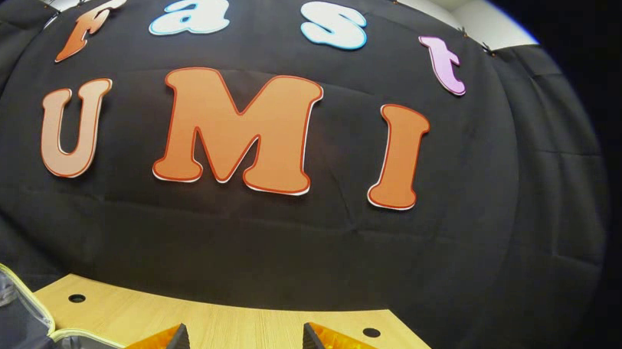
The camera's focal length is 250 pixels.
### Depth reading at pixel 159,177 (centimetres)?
49.8 centimetres

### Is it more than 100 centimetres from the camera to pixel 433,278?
no

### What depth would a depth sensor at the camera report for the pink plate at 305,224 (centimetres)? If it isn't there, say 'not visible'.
not visible

